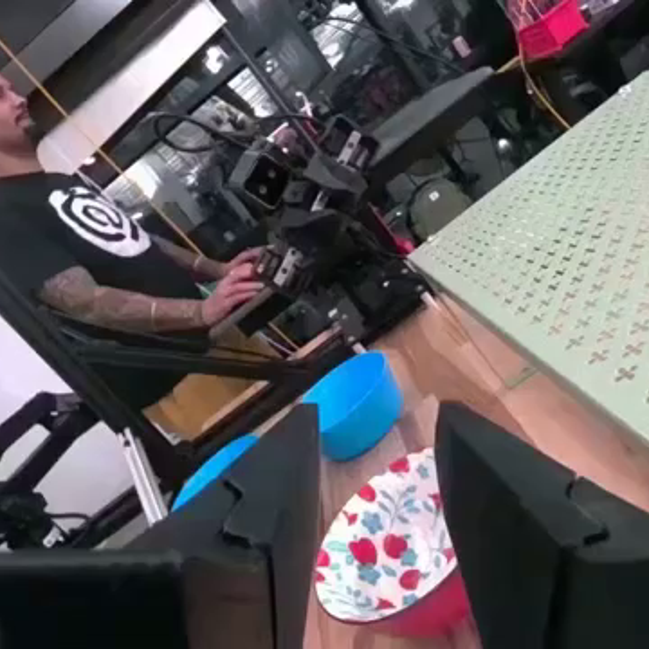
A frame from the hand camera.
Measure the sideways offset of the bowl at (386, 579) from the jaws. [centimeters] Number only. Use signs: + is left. -2.5
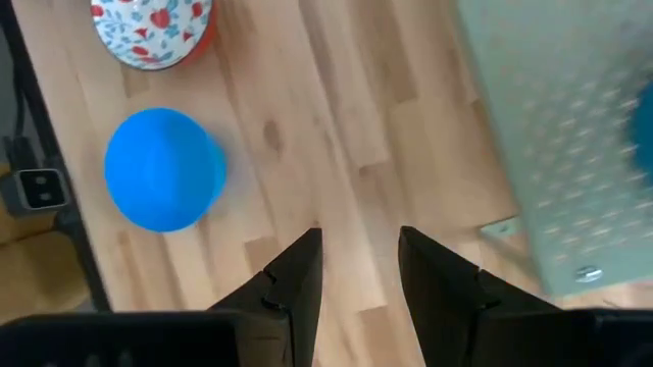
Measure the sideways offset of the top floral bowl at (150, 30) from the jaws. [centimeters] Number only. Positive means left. +20.2
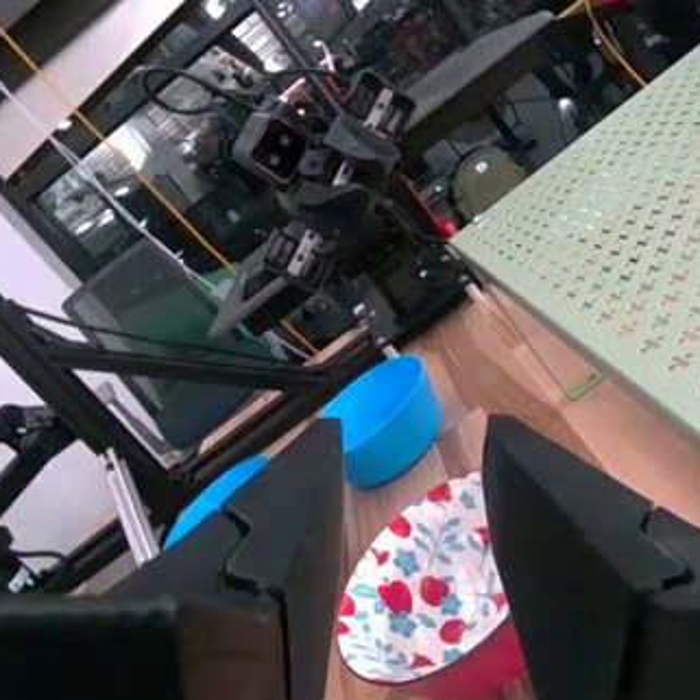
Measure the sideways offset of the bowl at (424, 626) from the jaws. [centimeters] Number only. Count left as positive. -2.5
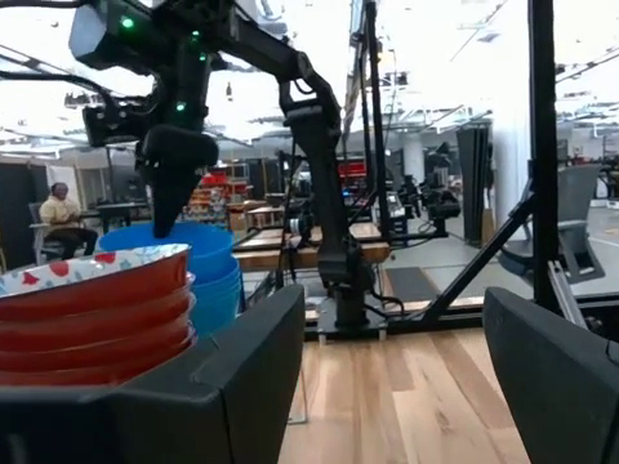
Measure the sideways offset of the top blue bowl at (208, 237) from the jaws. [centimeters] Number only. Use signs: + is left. +18.1
